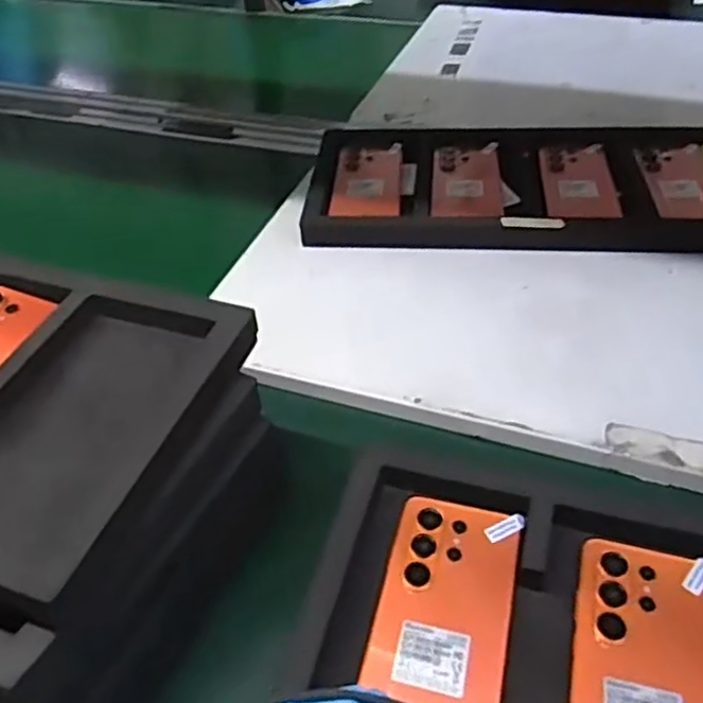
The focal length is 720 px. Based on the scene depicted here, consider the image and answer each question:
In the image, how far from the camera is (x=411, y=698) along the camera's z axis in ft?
1.356

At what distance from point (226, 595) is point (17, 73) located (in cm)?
225.3

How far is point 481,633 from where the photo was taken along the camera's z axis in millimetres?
438

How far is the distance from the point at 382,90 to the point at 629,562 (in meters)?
0.759

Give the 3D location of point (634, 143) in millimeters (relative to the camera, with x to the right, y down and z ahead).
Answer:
(344, -256, 864)

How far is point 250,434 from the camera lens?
19.52 inches

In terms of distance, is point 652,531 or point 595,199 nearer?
point 652,531

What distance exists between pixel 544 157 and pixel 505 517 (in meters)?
0.522

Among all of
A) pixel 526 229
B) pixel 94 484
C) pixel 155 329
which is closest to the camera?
pixel 94 484

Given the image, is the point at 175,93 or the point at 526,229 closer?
the point at 526,229

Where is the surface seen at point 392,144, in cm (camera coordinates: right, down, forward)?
(5.3, -26.7, 90.2)

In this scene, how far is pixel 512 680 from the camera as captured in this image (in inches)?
16.44

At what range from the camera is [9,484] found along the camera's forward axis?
1.351 ft

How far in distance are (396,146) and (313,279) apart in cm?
25.7

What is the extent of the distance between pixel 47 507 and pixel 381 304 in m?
0.418

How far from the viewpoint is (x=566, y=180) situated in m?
0.804

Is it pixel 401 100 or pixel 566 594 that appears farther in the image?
pixel 401 100

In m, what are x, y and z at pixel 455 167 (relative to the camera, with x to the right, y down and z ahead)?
(0.125, -0.225, 0.852)

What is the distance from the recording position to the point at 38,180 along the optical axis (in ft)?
7.616

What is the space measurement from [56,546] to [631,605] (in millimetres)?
327

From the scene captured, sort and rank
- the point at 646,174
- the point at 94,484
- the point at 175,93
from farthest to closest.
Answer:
the point at 175,93 → the point at 646,174 → the point at 94,484

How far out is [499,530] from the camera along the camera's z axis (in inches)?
18.96

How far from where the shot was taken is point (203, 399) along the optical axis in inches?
17.71
